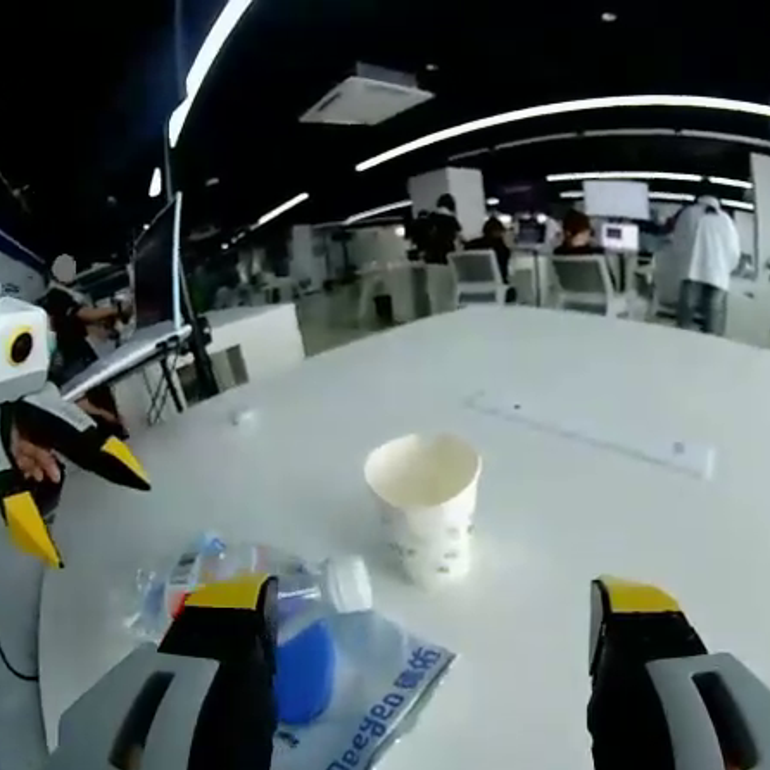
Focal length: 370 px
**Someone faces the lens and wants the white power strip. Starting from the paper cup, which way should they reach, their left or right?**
Left

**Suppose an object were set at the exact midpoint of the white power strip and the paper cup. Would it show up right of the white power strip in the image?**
No

